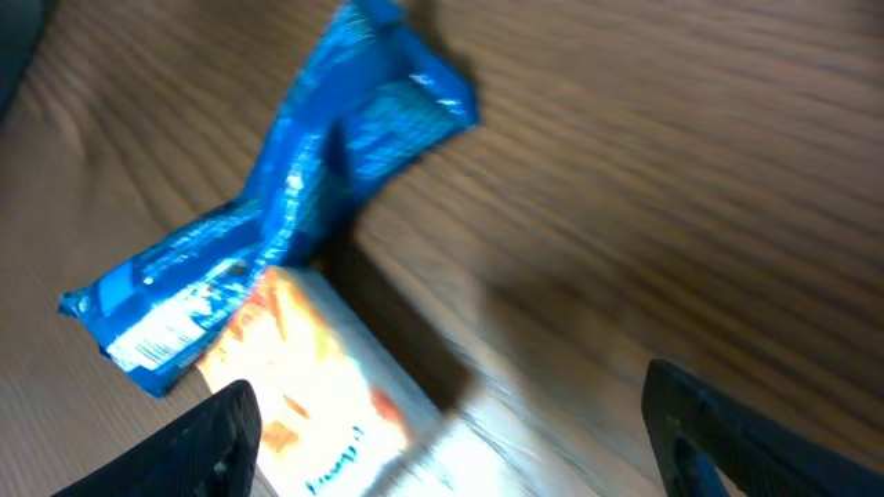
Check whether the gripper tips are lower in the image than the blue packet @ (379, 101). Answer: yes
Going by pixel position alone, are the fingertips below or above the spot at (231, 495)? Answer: above
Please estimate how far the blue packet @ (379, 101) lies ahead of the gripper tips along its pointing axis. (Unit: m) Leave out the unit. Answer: 0.079
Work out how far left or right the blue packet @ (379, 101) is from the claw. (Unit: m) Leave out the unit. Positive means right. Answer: -0.019
